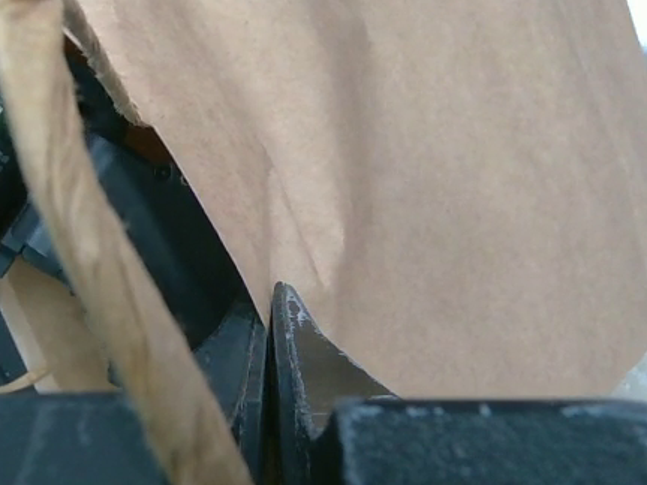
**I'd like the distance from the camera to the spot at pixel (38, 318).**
24 cm from the camera.

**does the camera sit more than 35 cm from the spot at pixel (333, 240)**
no

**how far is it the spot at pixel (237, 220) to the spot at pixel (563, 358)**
It comes to 18 cm.

